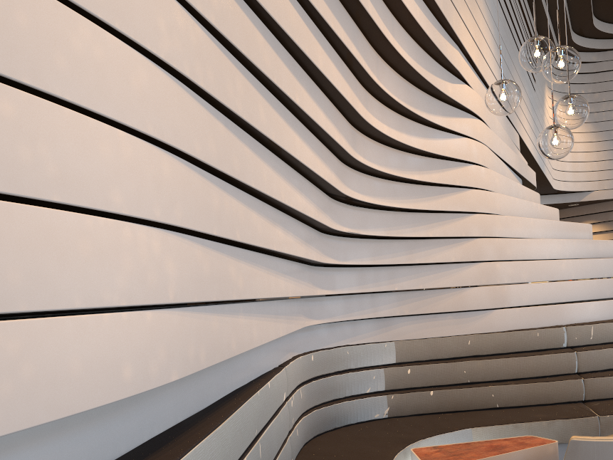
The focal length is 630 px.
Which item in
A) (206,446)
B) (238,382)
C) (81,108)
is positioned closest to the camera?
(81,108)

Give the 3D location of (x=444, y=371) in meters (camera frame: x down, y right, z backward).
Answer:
(1.01, 0.99, -4.42)

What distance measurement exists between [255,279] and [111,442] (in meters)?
0.93

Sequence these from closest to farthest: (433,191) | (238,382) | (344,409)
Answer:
(238,382)
(344,409)
(433,191)

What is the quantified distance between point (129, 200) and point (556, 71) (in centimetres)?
234

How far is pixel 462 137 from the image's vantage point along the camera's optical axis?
460 centimetres

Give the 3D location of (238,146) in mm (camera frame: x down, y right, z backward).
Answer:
(-250, -207, -1939)

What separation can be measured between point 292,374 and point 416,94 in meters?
1.90

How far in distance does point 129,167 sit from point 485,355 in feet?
13.0

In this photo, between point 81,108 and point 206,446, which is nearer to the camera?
point 81,108

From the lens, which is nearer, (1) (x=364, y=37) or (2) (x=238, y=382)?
(2) (x=238, y=382)

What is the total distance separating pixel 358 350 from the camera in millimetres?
4284

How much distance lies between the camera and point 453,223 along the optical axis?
4.56 metres

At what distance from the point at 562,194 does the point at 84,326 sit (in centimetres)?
1200

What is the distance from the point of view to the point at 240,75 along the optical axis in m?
1.94

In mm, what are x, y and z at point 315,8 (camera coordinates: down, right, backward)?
(-832, 32, -2485)

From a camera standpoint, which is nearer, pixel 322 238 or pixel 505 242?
pixel 322 238

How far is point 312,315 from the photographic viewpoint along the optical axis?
379 cm

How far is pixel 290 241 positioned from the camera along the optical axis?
8.83 ft

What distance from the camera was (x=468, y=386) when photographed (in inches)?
173

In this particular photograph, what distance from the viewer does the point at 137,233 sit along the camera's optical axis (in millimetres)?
1296

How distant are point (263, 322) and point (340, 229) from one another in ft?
4.24

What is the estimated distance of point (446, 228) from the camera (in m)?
4.52
